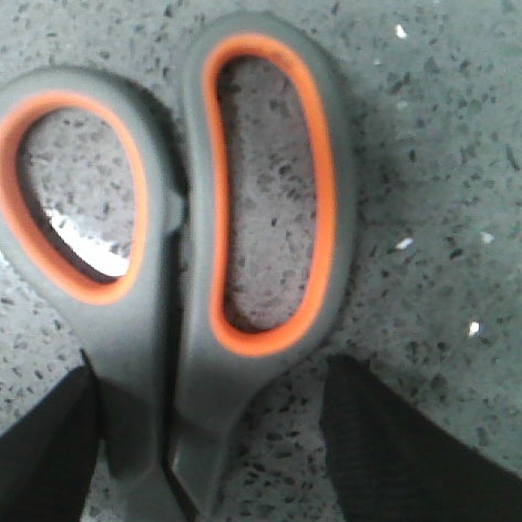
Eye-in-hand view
**Should the end effector go left or right so it's aligned with the scissors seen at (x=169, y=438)?
Options: left | right**
left

**How far back from the lens is the scissors?
Options: 119 mm | 304 mm | 486 mm | 190 mm**
119 mm

